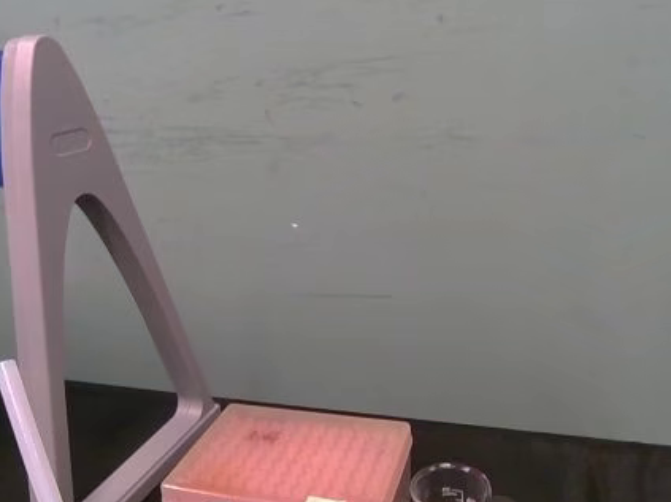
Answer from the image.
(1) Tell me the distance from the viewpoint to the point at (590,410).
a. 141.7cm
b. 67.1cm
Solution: b. 67.1cm
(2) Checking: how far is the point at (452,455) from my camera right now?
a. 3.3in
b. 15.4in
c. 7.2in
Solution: b. 15.4in
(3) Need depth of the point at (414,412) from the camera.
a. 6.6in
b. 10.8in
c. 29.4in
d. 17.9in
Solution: c. 29.4in
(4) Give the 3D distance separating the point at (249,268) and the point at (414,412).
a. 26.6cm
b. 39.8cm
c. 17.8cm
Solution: a. 26.6cm
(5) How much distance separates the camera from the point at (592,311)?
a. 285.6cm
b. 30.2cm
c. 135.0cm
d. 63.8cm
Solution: d. 63.8cm
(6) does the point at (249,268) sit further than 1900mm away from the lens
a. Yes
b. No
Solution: b. No
